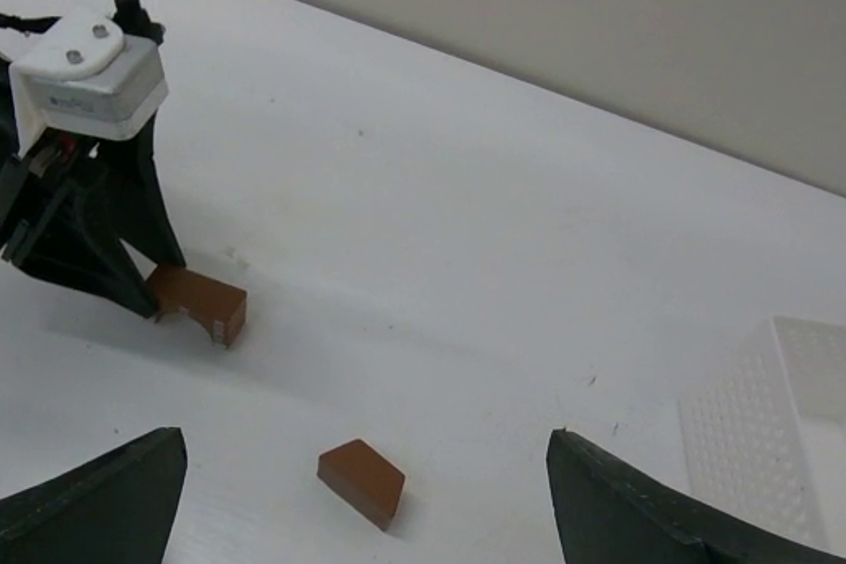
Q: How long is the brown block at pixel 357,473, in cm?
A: 4.7 centimetres.
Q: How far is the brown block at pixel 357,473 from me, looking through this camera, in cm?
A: 35.0 centimetres.
